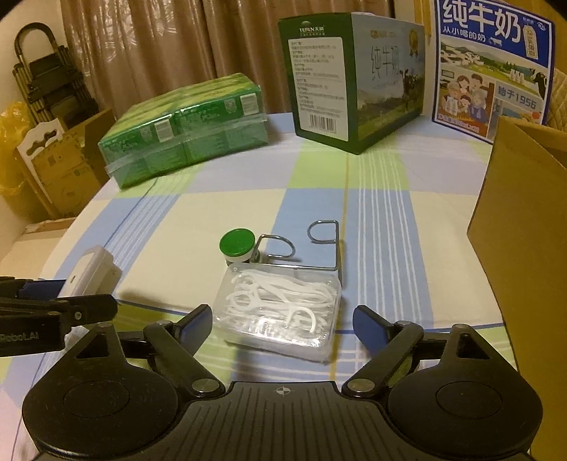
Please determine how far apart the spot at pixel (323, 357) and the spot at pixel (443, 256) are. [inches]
5.7 inches
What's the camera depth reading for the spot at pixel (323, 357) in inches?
6.3 inches
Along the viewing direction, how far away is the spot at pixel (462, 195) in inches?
10.4 inches
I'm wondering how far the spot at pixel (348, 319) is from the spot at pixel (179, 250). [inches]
7.1 inches
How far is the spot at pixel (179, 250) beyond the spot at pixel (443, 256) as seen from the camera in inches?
2.0 inches
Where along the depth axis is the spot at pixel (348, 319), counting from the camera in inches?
7.4 inches
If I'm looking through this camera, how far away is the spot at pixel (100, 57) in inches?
39.9 inches
